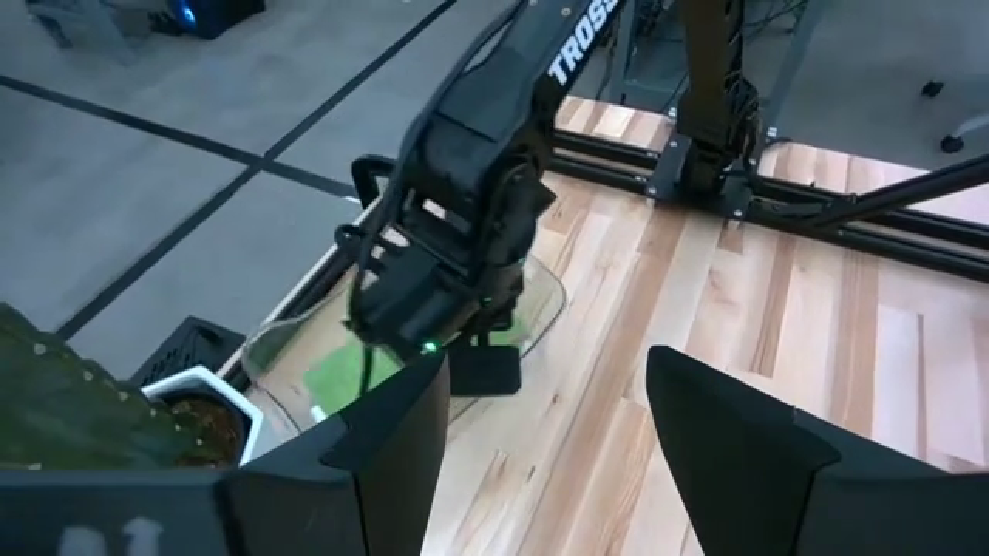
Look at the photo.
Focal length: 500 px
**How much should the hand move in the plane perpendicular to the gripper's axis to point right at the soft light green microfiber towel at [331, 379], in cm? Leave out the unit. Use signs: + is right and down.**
[-18.2, +21.0]

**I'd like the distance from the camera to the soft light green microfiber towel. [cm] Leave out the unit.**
50.8

